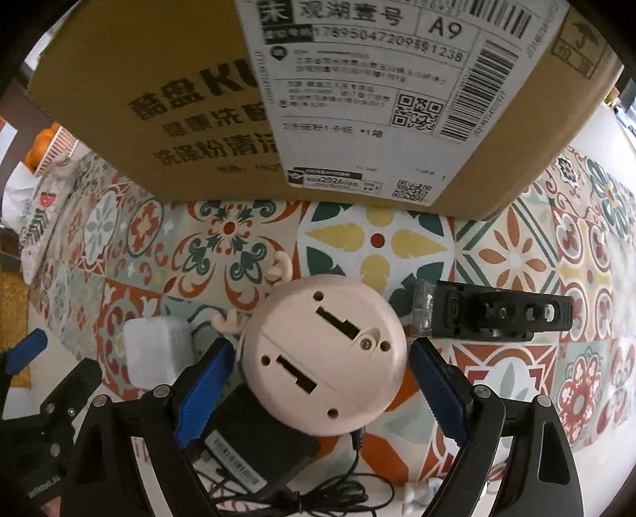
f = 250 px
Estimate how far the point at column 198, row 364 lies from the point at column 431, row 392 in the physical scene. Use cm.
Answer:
about 9.4 centimetres
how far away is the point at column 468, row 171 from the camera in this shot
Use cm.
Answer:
about 8.2 centimetres
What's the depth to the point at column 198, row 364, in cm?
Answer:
about 8.6 centimetres
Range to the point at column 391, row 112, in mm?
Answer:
about 64 millimetres
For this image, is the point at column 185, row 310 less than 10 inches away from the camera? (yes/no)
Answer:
yes
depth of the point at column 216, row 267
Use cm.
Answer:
about 14.5 centimetres
